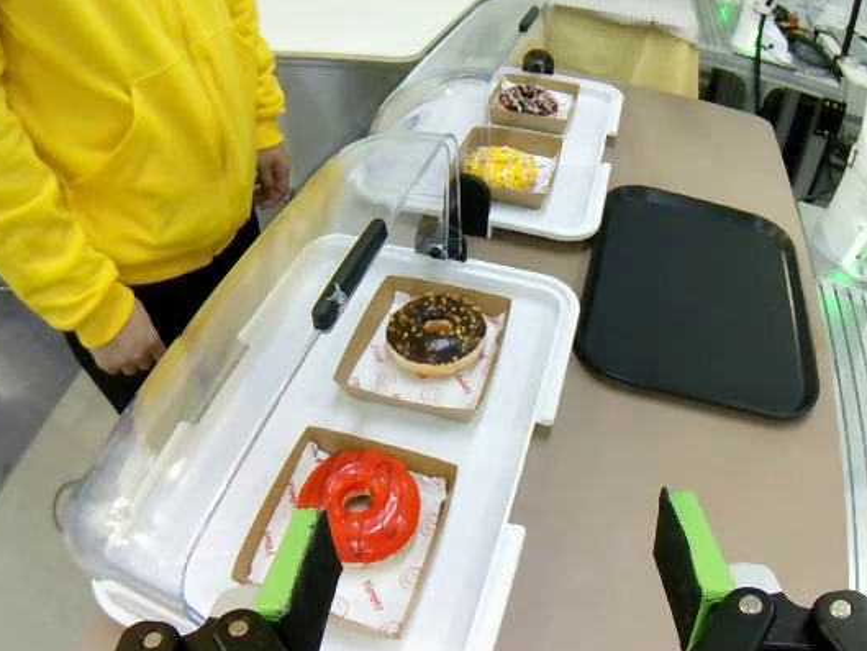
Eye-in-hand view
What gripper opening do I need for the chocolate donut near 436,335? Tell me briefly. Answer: Maybe 93 millimetres.
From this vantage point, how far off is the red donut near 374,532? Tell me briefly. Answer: About 408 millimetres from the camera.
